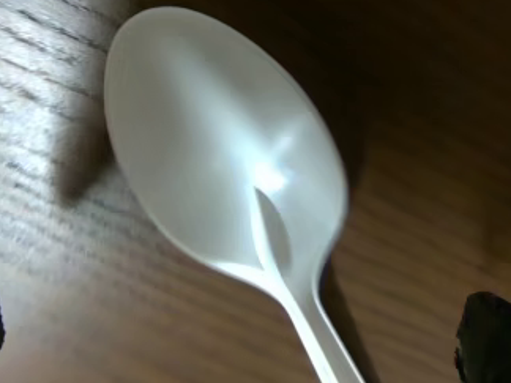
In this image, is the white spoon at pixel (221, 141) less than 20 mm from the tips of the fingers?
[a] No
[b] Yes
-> a
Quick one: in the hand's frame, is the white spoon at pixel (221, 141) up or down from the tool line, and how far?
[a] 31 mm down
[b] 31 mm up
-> b
